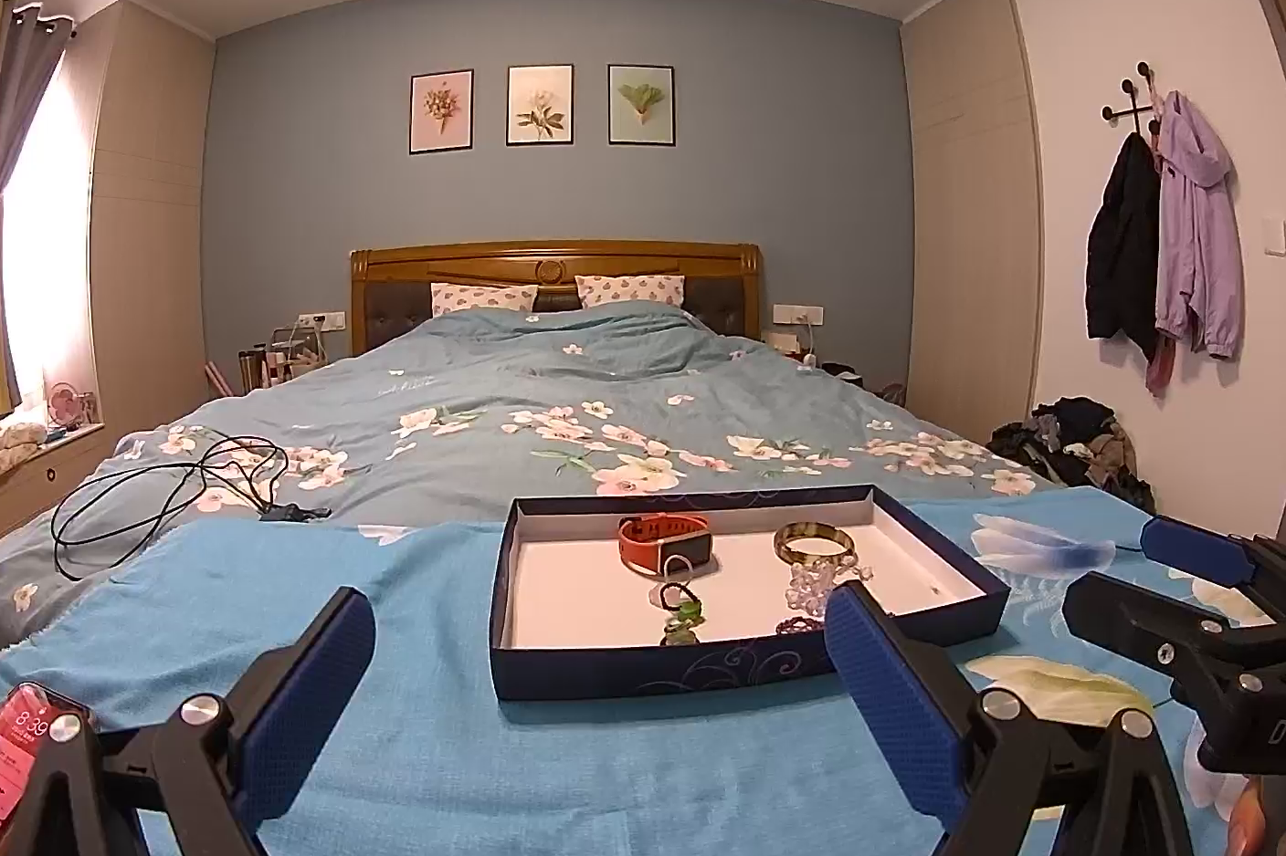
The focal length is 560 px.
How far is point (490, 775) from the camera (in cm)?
19.9
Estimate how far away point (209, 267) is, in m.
2.301
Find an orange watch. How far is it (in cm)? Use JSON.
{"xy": [663, 544], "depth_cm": 35.8}
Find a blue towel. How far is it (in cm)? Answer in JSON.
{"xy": [574, 792], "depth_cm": 19.2}
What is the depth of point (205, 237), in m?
2.258
